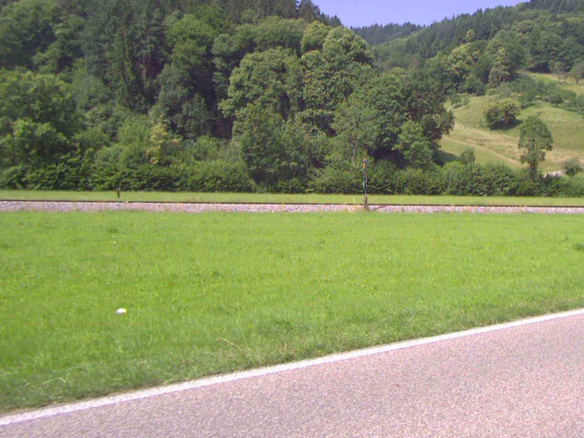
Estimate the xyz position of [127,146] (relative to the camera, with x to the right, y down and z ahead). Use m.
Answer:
(-24.27, -10.31, 71.41)

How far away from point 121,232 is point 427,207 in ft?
102

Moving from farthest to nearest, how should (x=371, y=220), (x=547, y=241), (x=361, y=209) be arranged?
(x=361, y=209), (x=371, y=220), (x=547, y=241)

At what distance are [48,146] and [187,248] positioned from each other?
240 feet

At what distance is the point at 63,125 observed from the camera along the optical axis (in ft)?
237

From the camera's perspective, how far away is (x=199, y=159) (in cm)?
7463

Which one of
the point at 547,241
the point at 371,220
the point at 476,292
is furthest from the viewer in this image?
the point at 371,220

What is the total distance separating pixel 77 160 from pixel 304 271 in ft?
227

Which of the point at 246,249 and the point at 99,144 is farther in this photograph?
the point at 99,144

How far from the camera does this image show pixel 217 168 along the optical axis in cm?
7325

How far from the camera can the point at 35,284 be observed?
10.4 m

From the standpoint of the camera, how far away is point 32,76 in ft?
234

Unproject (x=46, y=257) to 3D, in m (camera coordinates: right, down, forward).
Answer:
(-7.14, 1.08, 14.40)

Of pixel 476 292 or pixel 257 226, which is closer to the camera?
pixel 476 292

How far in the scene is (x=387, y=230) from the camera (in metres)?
24.1

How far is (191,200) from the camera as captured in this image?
4292 cm

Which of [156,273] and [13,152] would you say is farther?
[13,152]

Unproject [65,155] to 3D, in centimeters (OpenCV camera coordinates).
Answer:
(-3287, -889, 7108)

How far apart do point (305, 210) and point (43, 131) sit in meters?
49.3

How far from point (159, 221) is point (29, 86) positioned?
54.0 m

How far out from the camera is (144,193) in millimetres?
50229

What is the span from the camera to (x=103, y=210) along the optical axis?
34.9 meters

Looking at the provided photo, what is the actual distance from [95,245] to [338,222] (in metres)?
14.0
